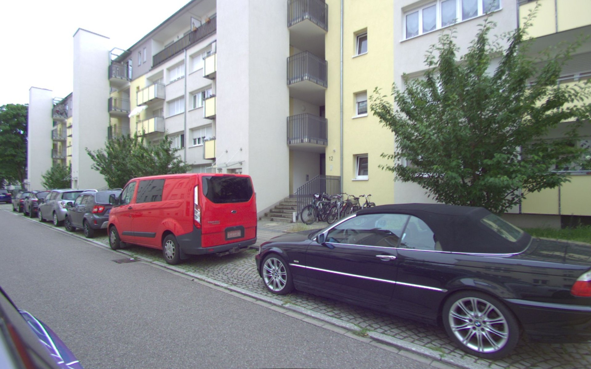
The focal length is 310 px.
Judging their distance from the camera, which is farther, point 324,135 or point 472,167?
point 324,135

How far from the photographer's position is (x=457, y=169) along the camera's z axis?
7.18 metres

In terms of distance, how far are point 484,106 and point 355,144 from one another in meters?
7.33

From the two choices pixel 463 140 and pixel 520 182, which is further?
pixel 463 140

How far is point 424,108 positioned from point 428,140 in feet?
3.00

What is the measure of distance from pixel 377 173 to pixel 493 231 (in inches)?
409

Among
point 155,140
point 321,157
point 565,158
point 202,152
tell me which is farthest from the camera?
point 155,140

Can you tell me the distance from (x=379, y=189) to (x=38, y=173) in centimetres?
5226

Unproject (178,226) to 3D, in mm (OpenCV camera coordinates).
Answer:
(-2298, 857, 6302)

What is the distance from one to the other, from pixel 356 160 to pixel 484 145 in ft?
23.0

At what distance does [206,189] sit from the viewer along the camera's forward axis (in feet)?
20.7

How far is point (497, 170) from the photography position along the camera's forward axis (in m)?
7.01

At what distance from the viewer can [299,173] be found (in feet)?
55.3

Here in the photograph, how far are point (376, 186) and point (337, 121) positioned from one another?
361 centimetres

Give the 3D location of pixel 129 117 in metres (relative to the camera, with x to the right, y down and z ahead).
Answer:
(-16.57, -6.64, 31.52)

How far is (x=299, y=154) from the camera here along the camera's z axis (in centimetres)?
1690

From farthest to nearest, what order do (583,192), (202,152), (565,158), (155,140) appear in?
(155,140) → (202,152) → (583,192) → (565,158)

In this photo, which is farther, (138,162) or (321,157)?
(138,162)

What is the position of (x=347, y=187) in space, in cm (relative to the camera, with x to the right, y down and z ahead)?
(260, 19, 1424)

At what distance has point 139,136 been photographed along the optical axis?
25.5m

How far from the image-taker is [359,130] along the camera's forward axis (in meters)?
13.9

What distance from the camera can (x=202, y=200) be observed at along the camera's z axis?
6197 mm

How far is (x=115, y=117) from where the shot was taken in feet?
105
